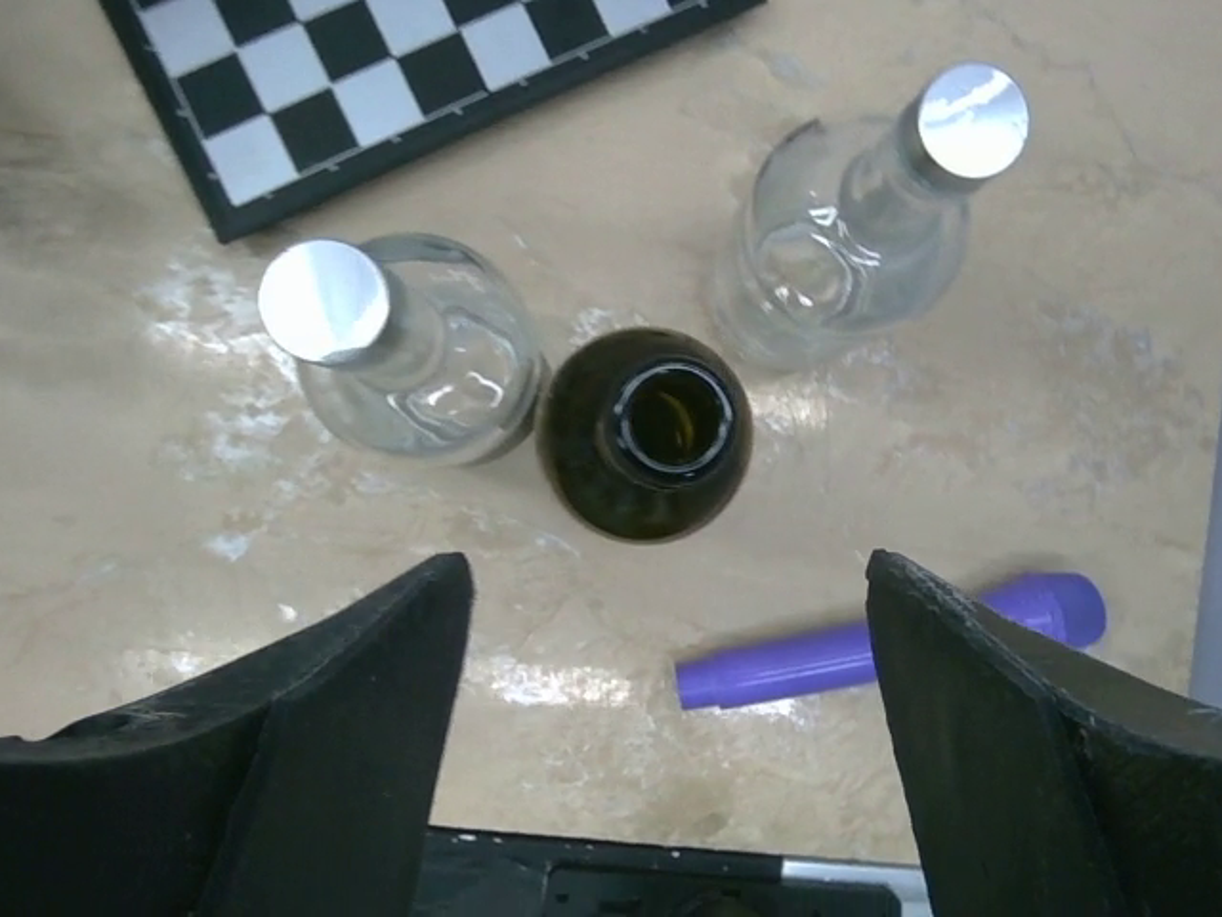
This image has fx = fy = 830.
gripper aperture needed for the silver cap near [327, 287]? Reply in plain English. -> A grasp on the silver cap near [327, 287] requires a jaw opening of about 3.3 cm.
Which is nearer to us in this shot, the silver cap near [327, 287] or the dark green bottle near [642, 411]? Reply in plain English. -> When the silver cap near [327, 287] and the dark green bottle near [642, 411] are compared by distance to the camera, the closer is the dark green bottle.
